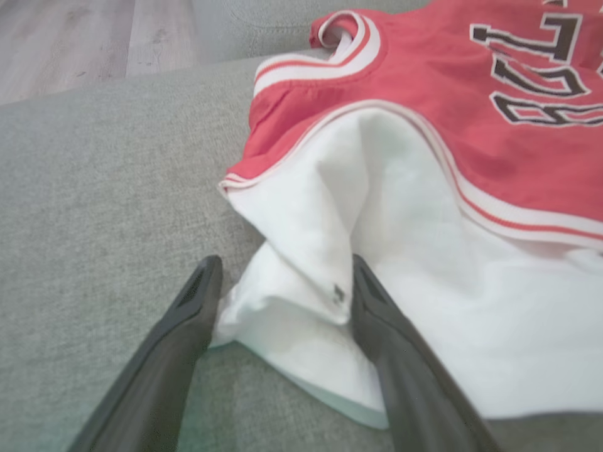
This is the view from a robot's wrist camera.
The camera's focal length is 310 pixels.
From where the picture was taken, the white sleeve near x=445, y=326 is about 9 cm away.
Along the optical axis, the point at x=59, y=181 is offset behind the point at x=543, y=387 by 6 cm.
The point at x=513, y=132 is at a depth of 14 cm.
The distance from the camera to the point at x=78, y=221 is 12 cm.
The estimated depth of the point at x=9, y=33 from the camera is 119 cm.
